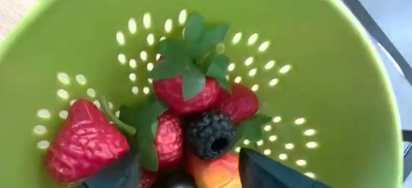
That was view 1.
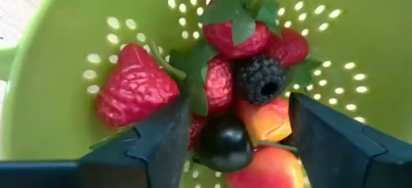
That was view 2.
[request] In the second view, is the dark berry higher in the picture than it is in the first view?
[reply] yes
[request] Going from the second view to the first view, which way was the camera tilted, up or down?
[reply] up
